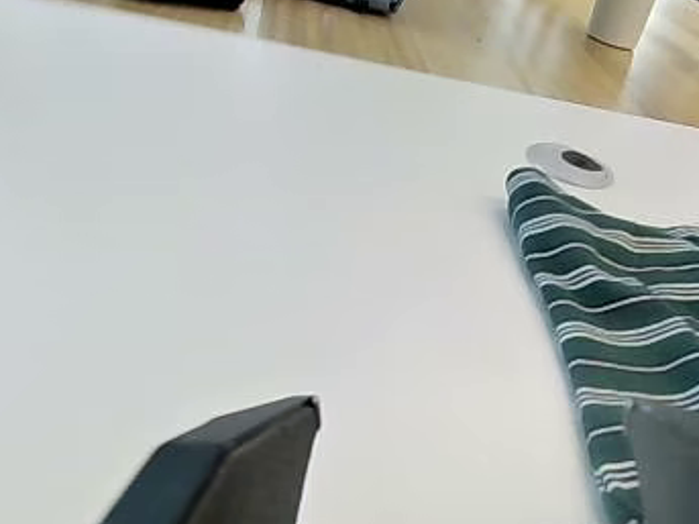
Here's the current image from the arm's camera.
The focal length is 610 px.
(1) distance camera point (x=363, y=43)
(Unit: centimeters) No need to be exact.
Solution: 52 centimeters.
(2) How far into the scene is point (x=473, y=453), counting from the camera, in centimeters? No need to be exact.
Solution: 18 centimeters.
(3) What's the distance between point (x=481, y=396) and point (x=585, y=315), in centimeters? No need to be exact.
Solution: 7 centimeters.
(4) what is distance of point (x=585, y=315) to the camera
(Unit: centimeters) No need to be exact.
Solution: 24 centimeters.
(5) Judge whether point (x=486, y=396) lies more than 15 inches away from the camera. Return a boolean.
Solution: False
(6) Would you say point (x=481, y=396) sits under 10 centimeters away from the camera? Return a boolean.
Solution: False
